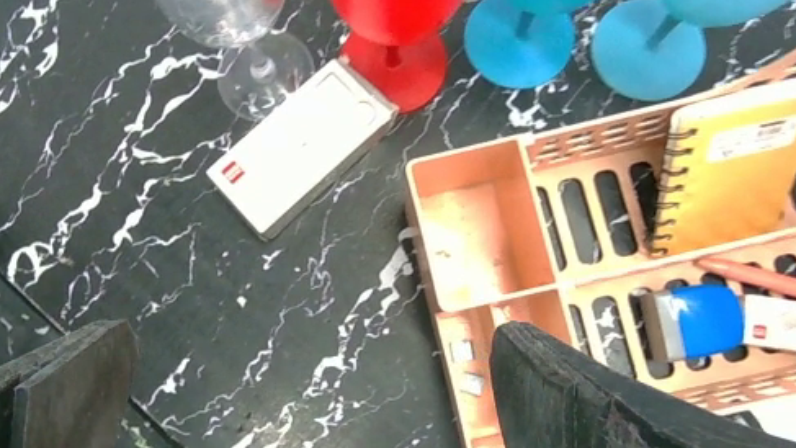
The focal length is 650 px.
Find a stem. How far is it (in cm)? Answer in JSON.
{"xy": [661, 35], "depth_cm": 41.0}
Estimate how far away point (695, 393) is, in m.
0.383
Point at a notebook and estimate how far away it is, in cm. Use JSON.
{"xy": [737, 144], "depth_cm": 35.0}
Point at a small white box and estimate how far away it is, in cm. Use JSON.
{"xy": [334, 116], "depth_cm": 40.8}
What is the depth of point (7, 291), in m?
0.451
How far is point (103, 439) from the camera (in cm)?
13.4
